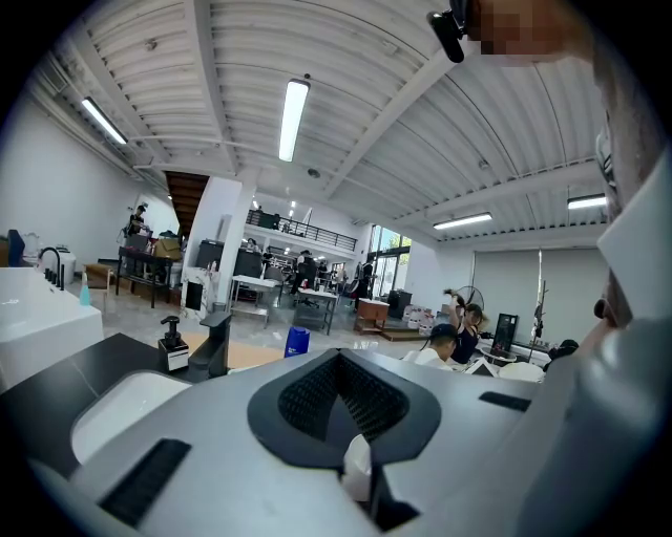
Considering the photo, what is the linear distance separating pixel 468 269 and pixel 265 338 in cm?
488.4

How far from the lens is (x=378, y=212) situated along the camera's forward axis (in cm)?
361.6

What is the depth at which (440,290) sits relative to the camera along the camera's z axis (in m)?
4.031

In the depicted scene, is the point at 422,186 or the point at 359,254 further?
the point at 359,254

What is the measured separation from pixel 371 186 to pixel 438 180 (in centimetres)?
115.7

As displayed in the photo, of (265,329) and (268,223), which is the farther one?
(268,223)

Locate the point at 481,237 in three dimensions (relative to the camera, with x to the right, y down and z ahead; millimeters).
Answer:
(3752, -797, 3177)

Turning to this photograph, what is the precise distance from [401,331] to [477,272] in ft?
8.531

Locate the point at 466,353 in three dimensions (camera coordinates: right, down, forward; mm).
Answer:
(1495, 979, 1363)

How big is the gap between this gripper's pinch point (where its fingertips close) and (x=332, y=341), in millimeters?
2830

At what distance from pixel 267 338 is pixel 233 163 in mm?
3053

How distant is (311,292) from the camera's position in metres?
2.964

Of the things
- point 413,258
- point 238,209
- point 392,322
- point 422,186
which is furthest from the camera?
point 413,258

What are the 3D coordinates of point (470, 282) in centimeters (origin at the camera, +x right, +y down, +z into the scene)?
(350.8, 37.1, 335.6)

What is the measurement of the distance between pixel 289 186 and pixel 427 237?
388.2 cm

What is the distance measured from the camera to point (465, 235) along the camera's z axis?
3.501 m

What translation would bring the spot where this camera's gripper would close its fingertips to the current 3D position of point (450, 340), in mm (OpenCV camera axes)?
(778, 438, 772)

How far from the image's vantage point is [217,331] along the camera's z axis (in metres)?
0.310

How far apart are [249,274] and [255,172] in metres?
2.030

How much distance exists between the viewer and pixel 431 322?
3.770m

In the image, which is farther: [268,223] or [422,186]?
[268,223]

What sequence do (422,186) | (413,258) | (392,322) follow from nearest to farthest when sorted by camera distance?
(422,186)
(392,322)
(413,258)

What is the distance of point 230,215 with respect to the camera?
139.51 inches

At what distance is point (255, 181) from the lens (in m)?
2.675

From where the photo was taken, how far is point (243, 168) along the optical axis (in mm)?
2545

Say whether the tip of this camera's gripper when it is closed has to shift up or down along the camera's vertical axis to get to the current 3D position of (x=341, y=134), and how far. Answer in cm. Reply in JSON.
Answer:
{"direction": "up", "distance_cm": 176.0}

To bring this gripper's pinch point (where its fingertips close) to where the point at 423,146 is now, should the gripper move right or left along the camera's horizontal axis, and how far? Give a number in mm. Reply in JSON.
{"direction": "right", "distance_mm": 1075}
